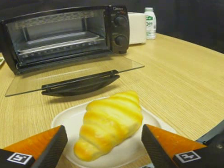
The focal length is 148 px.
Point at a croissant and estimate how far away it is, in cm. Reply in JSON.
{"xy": [108, 124], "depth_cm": 15.3}
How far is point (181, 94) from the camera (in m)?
0.274
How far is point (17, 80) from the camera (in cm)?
35.5
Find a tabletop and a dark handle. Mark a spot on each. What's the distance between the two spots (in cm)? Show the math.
Tabletop: at (186, 76), depth ≈ 33.0 cm
Dark handle: at (80, 84), depth ≈ 25.5 cm
Gap in the image plane ≈ 24.8 cm
Depth gap = 33.0 - 25.5 = 7.5 cm
Total distance = sqrt(gap in the image plane^2 + depth gap^2) = sqrt(24.8^2 + 7.5^2) = 25.9 cm
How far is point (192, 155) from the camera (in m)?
0.072
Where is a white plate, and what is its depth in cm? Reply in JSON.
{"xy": [127, 155], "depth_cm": 16.0}
